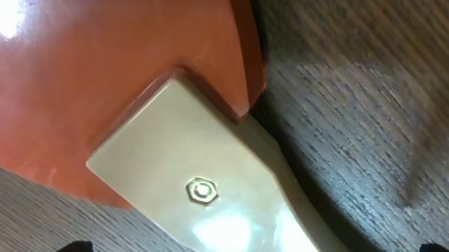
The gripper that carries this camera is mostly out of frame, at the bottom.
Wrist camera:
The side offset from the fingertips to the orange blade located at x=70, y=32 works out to 3.9 centimeters to the left.
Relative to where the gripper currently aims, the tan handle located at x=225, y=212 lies 0.7 centimeters to the left and 0.9 centimeters up.
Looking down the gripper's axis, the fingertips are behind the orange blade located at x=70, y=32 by 0.7 centimeters.
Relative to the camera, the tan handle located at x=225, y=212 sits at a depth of 9.2 centimeters.
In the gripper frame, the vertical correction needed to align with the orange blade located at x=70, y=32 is 5.1 centimeters up.
